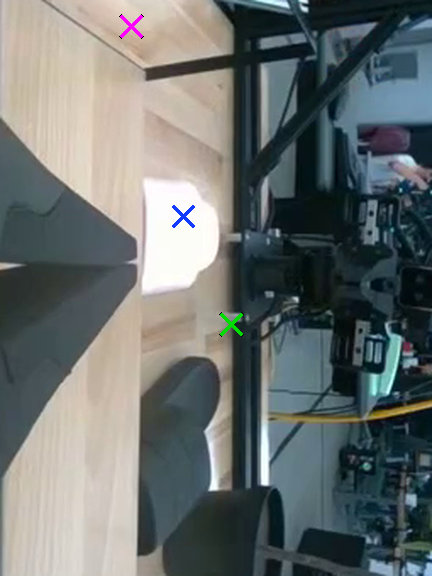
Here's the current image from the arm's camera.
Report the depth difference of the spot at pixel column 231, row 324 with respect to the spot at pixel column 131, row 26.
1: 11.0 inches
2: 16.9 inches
1
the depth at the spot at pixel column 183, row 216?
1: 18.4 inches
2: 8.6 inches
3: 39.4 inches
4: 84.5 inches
1
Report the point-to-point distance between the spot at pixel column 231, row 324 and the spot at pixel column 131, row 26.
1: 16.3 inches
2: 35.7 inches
1
